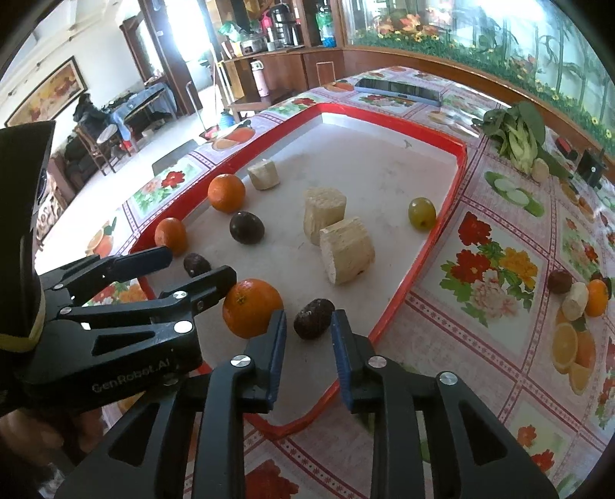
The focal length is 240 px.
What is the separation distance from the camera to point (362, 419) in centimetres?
10.8

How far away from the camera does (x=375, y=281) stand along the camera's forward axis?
6.04 inches

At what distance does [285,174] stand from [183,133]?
3015 mm

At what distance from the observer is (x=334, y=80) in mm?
1142

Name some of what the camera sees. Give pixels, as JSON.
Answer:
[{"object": "tray", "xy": [439, 214]}]

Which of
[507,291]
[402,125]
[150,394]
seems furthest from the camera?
[402,125]

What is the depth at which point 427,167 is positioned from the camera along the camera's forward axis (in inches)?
8.26

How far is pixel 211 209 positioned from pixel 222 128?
1.713 metres

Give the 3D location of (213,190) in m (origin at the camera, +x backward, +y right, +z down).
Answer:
(-0.192, -0.082, -0.058)

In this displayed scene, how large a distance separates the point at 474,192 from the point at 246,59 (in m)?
2.081

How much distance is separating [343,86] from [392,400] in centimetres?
48.7

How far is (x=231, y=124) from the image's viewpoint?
4.946 ft

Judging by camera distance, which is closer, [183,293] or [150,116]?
[183,293]

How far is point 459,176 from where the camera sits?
0.521 feet

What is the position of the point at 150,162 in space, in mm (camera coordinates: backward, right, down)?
(-2137, -1806, -1082)

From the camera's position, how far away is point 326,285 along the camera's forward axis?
0.516 ft

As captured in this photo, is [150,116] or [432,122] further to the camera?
[150,116]

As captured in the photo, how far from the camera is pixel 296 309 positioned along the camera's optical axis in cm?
15.0
